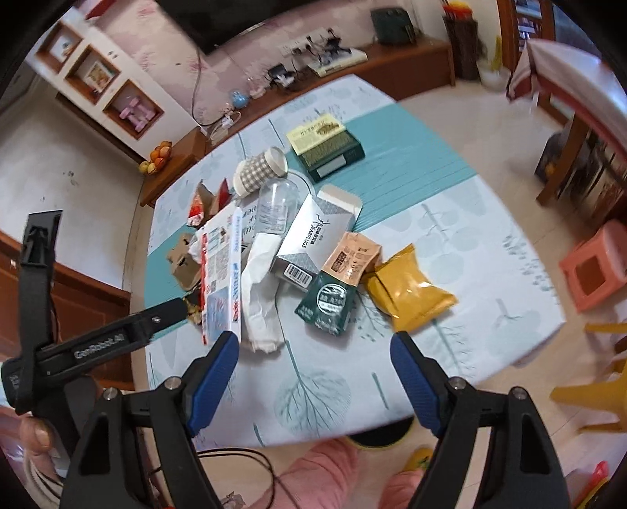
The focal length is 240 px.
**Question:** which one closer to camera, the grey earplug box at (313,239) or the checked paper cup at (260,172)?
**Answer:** The grey earplug box.

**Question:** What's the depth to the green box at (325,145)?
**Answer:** 33.0cm.

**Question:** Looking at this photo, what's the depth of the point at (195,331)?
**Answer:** 34.5cm.

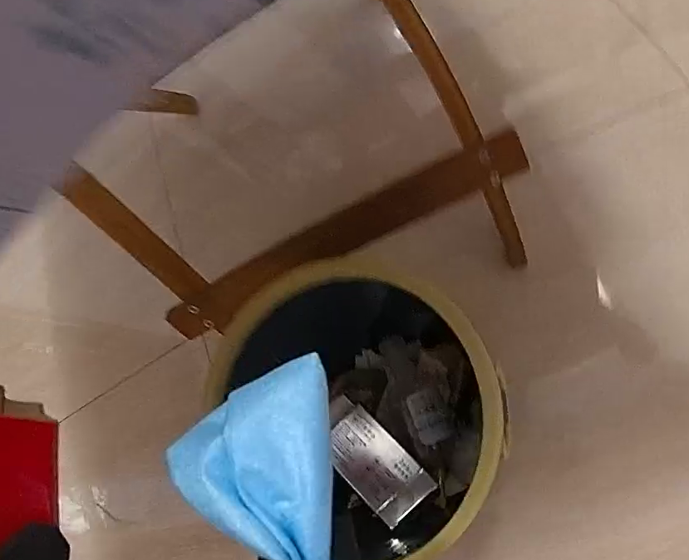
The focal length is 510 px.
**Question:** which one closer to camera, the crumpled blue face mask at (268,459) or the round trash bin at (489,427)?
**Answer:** The crumpled blue face mask.

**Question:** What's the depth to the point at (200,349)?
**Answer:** 73.3cm.

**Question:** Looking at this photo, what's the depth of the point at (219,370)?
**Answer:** 40.0cm.

